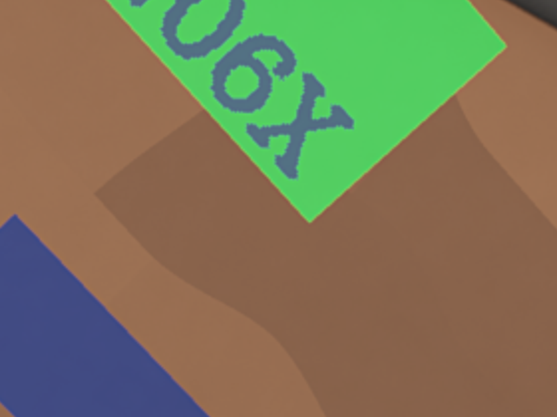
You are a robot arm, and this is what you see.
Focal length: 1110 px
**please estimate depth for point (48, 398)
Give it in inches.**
7.8

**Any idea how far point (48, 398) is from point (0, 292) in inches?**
0.8

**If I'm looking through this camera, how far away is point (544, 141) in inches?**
7.8

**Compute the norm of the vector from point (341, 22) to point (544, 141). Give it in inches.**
1.6

